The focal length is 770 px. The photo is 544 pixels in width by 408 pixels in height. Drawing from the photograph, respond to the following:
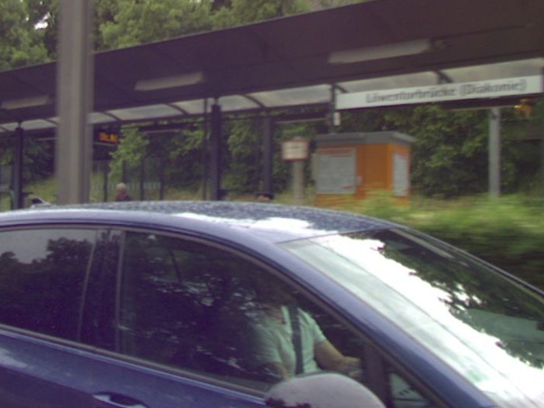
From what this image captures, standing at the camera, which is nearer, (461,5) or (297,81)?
(461,5)

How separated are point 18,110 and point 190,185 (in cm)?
2529

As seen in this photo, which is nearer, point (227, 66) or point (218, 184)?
point (227, 66)

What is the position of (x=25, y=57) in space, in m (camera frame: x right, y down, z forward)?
(-15.37, -9.04, 46.60)

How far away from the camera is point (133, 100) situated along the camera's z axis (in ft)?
52.8

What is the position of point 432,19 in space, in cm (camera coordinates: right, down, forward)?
(224, -261, 1194)

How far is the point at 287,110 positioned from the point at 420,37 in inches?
206

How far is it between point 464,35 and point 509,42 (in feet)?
2.27

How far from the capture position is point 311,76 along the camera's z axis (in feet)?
46.4

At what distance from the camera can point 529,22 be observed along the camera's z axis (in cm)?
1180

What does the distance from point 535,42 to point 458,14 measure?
135 cm

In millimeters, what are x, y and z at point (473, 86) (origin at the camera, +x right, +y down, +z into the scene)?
(3403, -2000, 14559)

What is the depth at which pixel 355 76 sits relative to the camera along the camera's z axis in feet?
45.7

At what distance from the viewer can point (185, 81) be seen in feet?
45.6

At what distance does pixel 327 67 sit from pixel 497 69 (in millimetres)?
3063

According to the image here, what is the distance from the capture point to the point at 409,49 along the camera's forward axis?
12.0 meters

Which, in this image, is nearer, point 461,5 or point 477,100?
point 461,5

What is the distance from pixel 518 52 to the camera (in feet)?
41.8

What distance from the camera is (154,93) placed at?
14.9 metres

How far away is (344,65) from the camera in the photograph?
12.6 metres

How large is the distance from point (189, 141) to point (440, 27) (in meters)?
28.8

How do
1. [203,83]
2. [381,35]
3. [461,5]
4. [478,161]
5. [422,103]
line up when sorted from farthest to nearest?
[478,161] → [422,103] → [203,83] → [381,35] → [461,5]

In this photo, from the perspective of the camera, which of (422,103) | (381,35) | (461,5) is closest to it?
(461,5)
